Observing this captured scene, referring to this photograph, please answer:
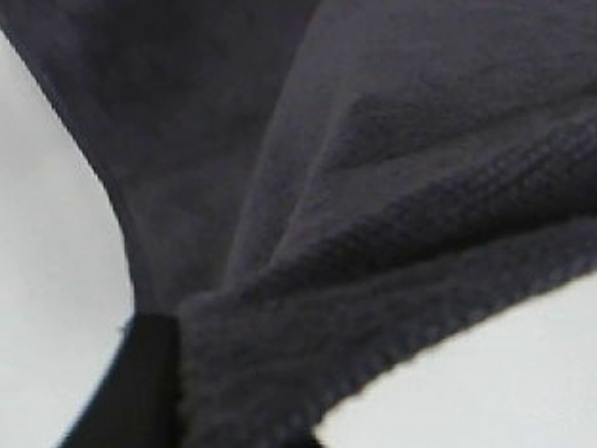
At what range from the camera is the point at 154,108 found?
0.41 meters

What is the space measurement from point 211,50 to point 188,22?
0.056 feet

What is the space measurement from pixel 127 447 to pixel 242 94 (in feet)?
1.12

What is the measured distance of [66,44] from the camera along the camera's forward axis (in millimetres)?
409

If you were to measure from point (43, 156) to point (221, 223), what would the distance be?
0.278ft

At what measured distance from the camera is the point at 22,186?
0.41 meters

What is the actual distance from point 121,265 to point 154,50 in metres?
0.10

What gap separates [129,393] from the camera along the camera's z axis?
0.313 ft

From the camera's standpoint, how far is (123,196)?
40.9 centimetres

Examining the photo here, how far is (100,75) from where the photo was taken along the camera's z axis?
41.1cm

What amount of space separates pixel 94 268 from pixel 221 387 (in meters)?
0.32

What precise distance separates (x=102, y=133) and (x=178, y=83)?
0.04 meters

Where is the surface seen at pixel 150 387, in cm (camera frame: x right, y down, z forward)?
(-1.5, 1.7, 9.7)

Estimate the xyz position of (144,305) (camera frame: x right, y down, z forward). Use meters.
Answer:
(-0.066, 0.035, 0.407)

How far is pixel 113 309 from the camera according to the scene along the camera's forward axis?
16.14 inches

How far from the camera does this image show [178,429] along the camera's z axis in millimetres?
91

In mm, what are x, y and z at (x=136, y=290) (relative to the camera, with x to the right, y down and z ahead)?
(-70, 29, 409)

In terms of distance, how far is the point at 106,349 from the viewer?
40.9 centimetres
